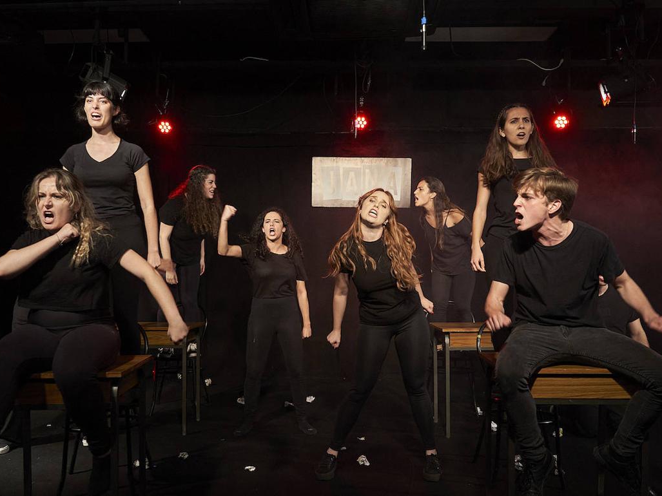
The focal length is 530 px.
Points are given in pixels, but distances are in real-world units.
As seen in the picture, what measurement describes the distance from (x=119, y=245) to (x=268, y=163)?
4.24m

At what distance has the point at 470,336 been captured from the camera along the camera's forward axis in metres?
4.34

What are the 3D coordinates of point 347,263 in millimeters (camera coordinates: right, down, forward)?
(106, 101, 3544)

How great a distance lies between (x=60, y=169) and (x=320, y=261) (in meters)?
4.38

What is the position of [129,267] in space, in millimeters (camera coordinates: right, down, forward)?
(-1060, 103, 2768)

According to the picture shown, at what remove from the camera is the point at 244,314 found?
6850 millimetres

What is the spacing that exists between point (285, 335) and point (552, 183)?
2.51m

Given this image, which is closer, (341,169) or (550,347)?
(550,347)

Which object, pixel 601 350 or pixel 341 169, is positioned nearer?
pixel 601 350

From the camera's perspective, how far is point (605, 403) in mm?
2716

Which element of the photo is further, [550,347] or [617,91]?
[617,91]

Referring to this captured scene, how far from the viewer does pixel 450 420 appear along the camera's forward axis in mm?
4808

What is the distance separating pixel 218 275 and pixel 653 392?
17.0 ft

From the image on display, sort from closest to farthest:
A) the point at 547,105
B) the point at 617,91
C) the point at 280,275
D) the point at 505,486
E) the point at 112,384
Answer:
the point at 112,384 → the point at 505,486 → the point at 280,275 → the point at 617,91 → the point at 547,105

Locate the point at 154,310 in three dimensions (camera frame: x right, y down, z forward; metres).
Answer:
(-2.00, 0.71, 5.98)

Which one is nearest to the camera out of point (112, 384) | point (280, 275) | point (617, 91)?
point (112, 384)

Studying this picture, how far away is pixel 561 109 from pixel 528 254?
4131 millimetres

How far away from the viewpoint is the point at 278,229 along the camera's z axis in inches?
184

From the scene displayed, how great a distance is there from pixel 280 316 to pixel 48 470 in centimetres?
199

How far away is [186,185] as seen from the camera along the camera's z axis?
5.54m

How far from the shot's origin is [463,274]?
586cm

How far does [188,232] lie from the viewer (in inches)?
223

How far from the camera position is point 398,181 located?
6855 millimetres
